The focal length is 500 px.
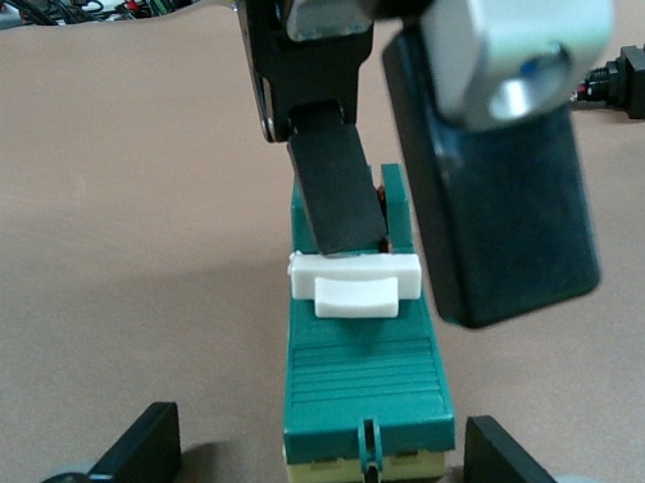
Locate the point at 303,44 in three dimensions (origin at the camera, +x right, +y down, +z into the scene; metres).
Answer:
(-0.005, -0.050, 0.127)

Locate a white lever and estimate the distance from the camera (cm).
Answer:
(355, 287), 14.3 cm

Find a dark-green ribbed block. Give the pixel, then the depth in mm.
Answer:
(363, 368), 134 mm

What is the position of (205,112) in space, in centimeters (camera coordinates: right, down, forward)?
(-8.6, -9.6, 37.5)

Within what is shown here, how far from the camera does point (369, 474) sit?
0.453 feet

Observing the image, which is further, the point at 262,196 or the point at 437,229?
the point at 262,196

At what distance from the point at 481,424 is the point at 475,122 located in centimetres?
9.6

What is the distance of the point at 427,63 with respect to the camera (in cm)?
7.1

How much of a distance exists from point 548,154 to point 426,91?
21mm

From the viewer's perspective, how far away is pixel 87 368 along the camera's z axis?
0.600 feet

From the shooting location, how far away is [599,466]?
0.435 ft

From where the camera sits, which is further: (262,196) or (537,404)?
(262,196)

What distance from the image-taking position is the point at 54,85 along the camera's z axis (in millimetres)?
456

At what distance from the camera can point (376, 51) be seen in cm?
46.4

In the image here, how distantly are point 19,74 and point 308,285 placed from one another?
0.475 m

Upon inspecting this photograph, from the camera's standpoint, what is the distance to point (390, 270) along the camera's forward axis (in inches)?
5.63

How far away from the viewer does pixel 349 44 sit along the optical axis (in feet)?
0.427

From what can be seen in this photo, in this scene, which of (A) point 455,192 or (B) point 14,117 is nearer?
(A) point 455,192

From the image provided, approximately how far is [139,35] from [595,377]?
0.593 m
